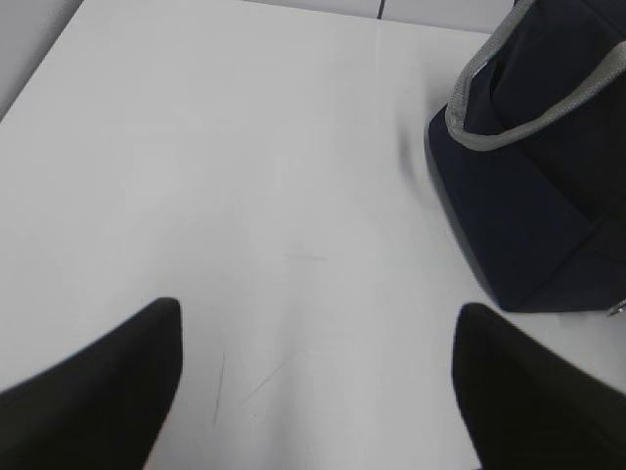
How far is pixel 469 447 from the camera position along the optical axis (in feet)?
1.100

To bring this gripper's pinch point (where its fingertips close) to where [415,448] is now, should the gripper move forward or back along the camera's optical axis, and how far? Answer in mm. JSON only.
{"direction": "forward", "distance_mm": 211}

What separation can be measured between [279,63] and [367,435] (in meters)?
0.439

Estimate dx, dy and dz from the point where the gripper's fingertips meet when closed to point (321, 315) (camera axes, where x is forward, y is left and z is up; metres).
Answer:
(0.267, -0.004, -0.046)

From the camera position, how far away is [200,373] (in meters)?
0.350

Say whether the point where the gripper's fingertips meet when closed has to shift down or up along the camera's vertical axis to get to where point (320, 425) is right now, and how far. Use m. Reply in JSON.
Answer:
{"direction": "down", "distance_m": 0.111}

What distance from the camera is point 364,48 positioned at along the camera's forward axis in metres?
0.636

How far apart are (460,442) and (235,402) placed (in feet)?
0.522

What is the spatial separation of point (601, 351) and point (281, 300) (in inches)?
10.26

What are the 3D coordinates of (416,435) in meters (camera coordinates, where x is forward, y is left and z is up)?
(0.338, -0.072, -0.150)

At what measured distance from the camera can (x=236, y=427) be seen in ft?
1.081

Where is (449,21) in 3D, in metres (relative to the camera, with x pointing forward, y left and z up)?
(0.690, -0.194, 0.281)

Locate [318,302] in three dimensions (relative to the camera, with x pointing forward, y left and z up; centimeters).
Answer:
(39.5, -0.4, -6.8)

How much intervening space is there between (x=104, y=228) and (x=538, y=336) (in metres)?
0.376

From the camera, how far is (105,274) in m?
0.392

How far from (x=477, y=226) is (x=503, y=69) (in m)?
0.134

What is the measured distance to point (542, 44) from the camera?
0.364m

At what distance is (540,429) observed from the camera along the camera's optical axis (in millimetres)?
81

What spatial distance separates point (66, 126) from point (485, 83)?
0.406 metres

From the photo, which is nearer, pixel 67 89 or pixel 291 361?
pixel 291 361

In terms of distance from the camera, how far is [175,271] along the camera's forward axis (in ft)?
1.311

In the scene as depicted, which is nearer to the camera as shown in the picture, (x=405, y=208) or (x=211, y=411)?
(x=211, y=411)

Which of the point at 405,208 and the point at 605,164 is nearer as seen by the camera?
the point at 605,164

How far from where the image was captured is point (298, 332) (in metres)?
0.377

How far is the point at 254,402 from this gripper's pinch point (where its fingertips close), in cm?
24.5
